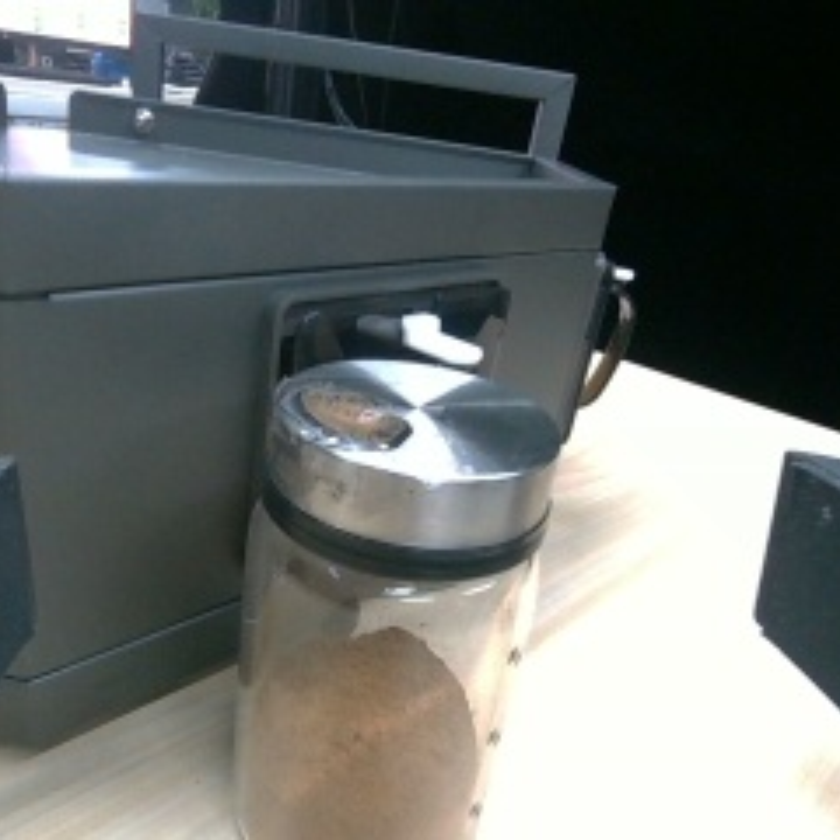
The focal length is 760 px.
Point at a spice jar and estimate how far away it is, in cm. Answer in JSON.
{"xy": [400, 512], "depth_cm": 12.4}
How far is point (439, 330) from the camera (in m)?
0.193
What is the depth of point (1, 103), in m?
0.321
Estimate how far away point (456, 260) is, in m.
0.206
